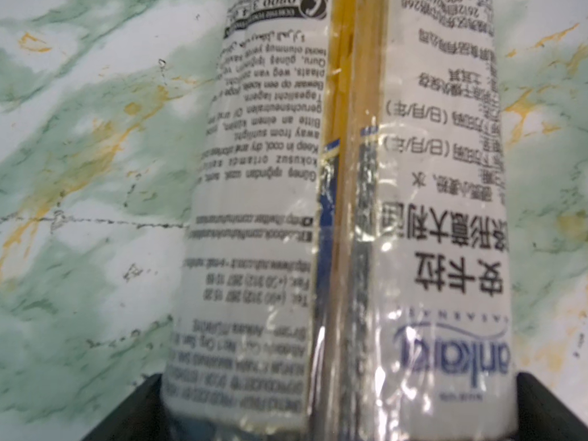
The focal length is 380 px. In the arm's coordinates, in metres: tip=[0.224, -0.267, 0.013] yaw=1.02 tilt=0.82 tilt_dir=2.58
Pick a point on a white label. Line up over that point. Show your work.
White label: pixel (441, 287)
Where the gripper would land: (331, 395)
Gap right in the image ≈ 0.023 m
Gap up in the image ≈ 0.022 m
Image right, in the arm's axes = (cos(yaw), sin(yaw)) = (cos(1.02), sin(1.02)) = (0.523, 0.852)
Image up, in the arm's axes = (-sin(yaw), cos(yaw)) = (-0.852, 0.523)
Move = gap right * image right + gap up * image up = 0.023 * (0.523, 0.852) + 0.022 * (-0.852, 0.523) = (-0.007, 0.031) m
New position = tip + move = (0.224, -0.267) + (-0.007, 0.031) = (0.217, -0.236) m
Distance to move = sqrt((-0.007)^2 + 0.031^2) = 0.032 m
Lined up before moving (within 0.02 m)? 0.032 >= 0.02, so no
